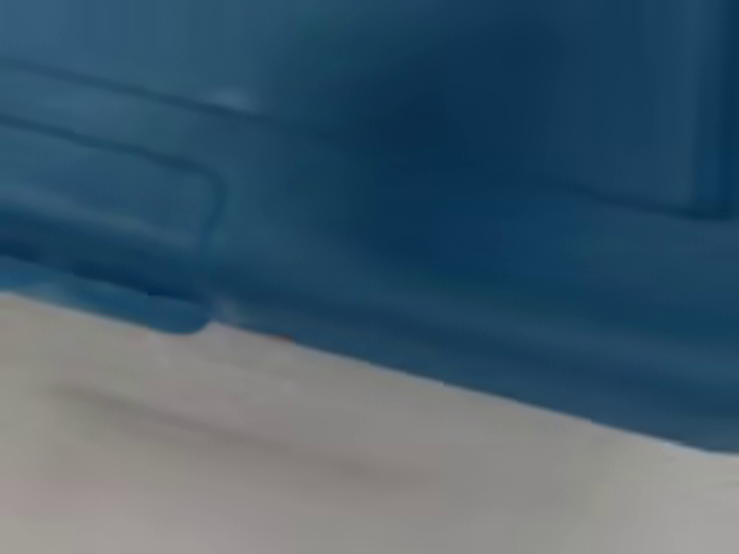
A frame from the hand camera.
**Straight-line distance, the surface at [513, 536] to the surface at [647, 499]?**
Roughly 0.061 metres in a straight line.

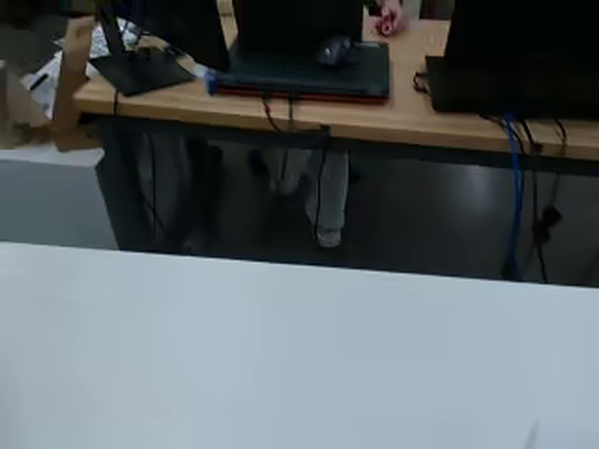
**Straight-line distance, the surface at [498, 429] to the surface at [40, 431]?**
Roughly 0.435 metres in a straight line.

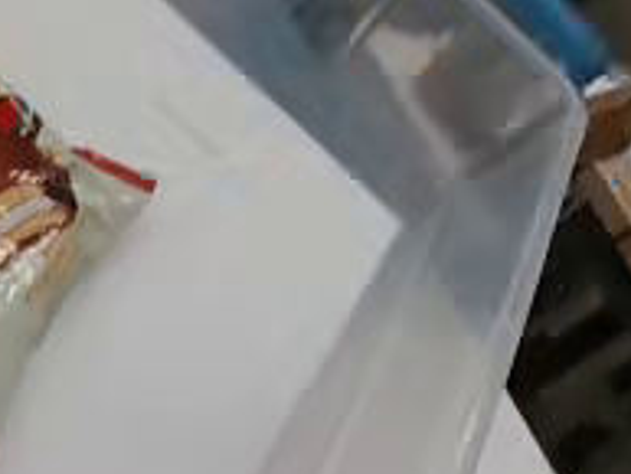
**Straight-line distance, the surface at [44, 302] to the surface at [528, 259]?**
Roughly 0.169 metres in a straight line.

